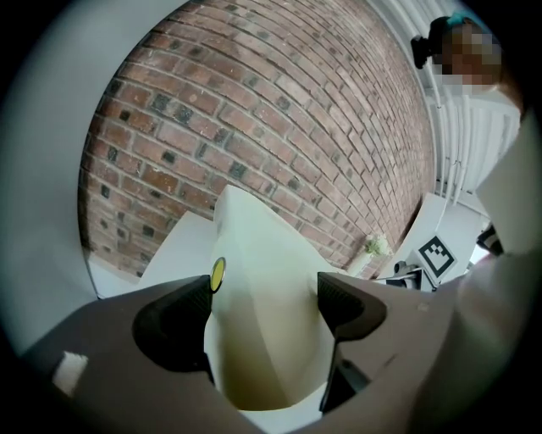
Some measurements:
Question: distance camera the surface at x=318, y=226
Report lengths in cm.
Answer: Roughly 51.8 centimeters from the viewpoint.

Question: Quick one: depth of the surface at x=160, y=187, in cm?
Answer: The surface at x=160, y=187 sits about 28.3 centimeters away.

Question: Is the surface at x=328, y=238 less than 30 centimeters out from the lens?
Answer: No.

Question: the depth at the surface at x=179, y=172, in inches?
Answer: Maybe 11.3 inches.

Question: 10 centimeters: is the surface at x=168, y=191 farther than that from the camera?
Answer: Yes.

